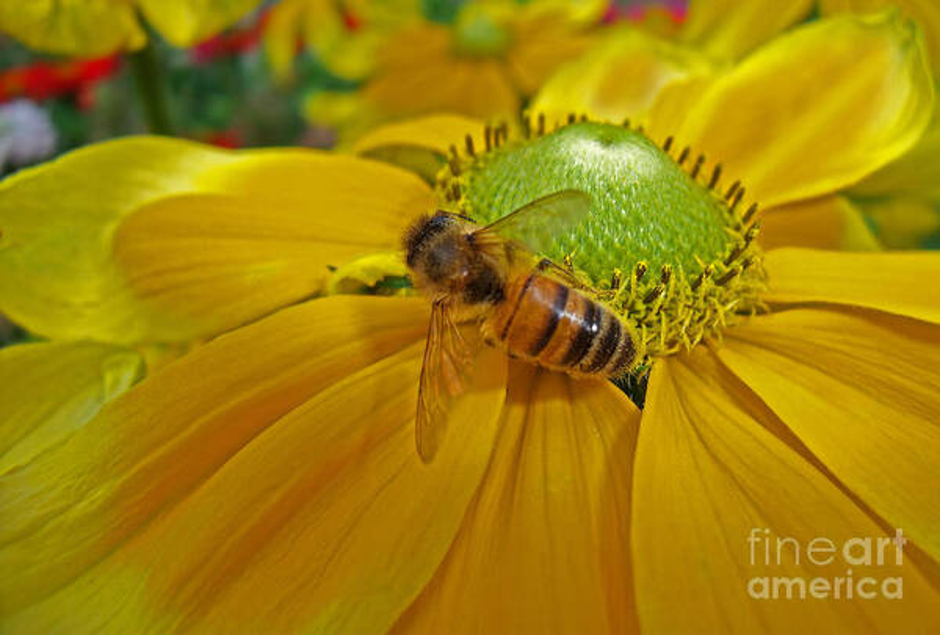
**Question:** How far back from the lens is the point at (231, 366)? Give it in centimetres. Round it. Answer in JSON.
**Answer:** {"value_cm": 6}

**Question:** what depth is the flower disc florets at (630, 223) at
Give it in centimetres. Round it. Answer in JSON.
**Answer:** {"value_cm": 7}

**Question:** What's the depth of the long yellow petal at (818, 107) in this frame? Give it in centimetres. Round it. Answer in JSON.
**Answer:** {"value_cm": 8}

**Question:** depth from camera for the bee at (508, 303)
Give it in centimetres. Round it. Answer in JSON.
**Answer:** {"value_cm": 7}

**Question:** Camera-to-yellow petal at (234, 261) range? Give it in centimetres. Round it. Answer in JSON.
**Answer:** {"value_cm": 7}

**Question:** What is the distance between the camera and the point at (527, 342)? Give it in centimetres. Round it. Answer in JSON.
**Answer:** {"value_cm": 6}

